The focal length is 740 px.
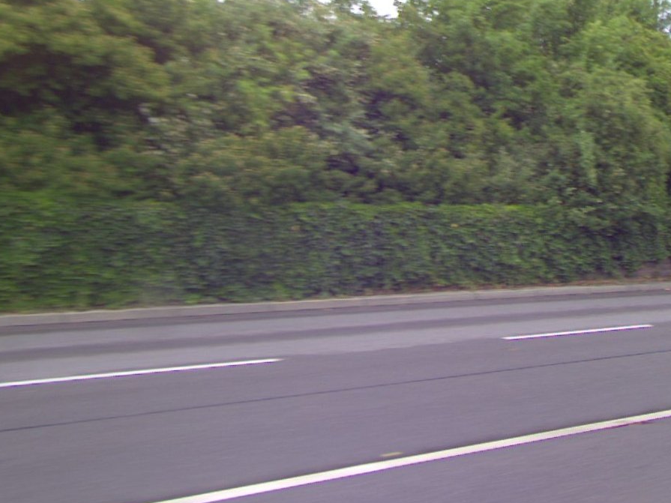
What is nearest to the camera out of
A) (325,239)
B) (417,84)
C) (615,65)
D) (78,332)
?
(78,332)

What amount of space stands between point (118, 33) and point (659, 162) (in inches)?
450

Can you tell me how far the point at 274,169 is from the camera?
11944 mm

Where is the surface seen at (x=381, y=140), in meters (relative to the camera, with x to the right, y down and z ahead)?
(0.89, -2.01, 13.72)

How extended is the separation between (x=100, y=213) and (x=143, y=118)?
6.14ft

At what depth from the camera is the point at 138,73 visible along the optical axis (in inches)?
452

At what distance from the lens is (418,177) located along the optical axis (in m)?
13.6

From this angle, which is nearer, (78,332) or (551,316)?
(78,332)

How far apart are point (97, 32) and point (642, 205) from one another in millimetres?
11217

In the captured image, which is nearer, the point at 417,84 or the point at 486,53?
the point at 417,84

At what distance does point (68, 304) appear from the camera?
32.5 feet

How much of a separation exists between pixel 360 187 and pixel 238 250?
2.74 meters

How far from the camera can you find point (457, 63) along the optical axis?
52.3ft

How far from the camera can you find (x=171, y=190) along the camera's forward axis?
11.7 m

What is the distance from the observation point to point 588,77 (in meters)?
15.3

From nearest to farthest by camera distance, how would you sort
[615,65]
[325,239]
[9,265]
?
1. [9,265]
2. [325,239]
3. [615,65]

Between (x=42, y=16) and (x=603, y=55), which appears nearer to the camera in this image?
(x=42, y=16)

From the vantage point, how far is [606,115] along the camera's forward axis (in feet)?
49.4

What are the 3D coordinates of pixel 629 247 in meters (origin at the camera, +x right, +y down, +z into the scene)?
(6.38, -0.08, 15.75)

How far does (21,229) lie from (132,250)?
1.48 meters

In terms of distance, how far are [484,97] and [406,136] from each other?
2.84 m

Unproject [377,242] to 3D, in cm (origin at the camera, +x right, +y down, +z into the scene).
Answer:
(75, -16, 1287)

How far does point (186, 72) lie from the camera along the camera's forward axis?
40.1ft
